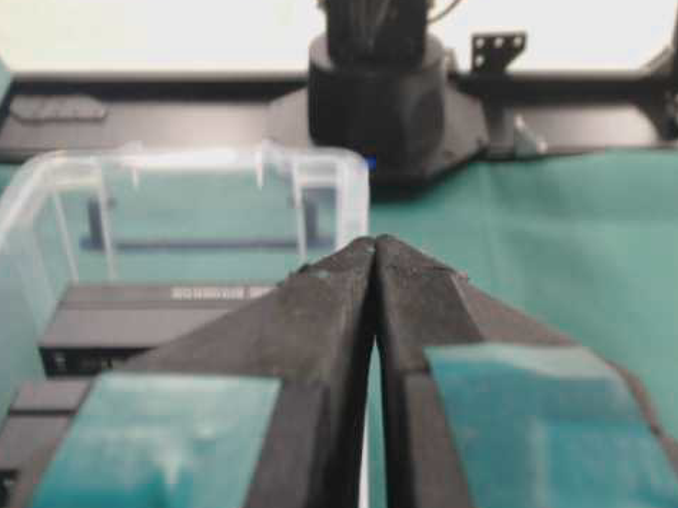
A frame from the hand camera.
What is the distance between the camera and the spot at pixel (375, 285)?
(A) 15.0 centimeters
(B) 9.4 centimeters
A
the depth at the spot at pixel (242, 447)?
(A) 5.8 centimeters
(B) 14.5 centimeters
(C) 3.7 centimeters
(D) 9.2 centimeters
D
I want to know how far the spot at pixel (622, 411) is from the camera.
(A) 8.7 centimeters
(B) 5.3 centimeters
(C) 14.5 centimeters
A
